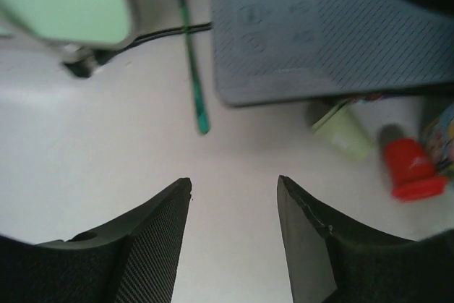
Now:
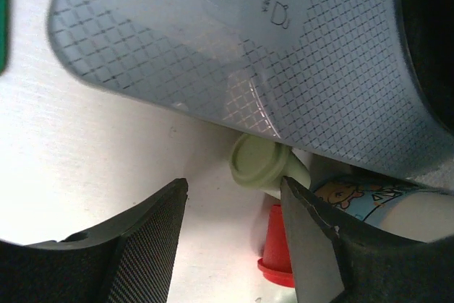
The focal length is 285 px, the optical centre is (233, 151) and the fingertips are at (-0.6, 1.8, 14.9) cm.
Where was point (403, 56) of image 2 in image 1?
out of view
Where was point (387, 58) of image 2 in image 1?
[388, 8]
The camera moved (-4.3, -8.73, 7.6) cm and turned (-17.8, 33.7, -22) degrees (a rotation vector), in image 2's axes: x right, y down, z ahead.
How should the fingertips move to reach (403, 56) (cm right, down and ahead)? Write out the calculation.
Match in image 1: out of view, so can't triangulate
Depth ≈ 14.3 cm
Right of the camera ≈ 8.7 cm
Down from the camera ≈ -4.9 cm
Offset = (right, down, depth) - fingertips = (8.7, -4.9, 14.3) - (-0.6, 1.8, 14.9) = (9.3, -6.7, -0.6) cm
Between the fingers? no
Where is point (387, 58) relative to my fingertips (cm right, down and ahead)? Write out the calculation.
Match in image 1: (388, 8)
Lens distortion: small
With the camera's turn undone = (388, 8) rotated by (17.8, -33.7, 22) degrees = (277, -41)
Shift in x = 277 - 387 = -110 px
Pixels from centre = 277 - 233 = 44 px
Depth = (focal length * move right - pixels from centre * move ahead) / shift = (285 * (-4.3) - 44 * 7.6) / (-110) = (-1225.5 - 334.4) / (-110) = -1559.9 / (-110) = 14.2 cm
Right of the camera = (x - centre x) * depth / focal length = (387 - 233) * 14.2 / 285 = 7.7 cm
Down from the camera = (y - centre y) * depth / focal length = (58 - 151) * 14.2 / 285 = -4.6 cm
Offset = (right, down, depth) - fingertips = (7.7, -4.6, 14.2) - (-0.6, 1.8, 14.9) = (8.3, -6.4, -0.7) cm
Between the fingers? no
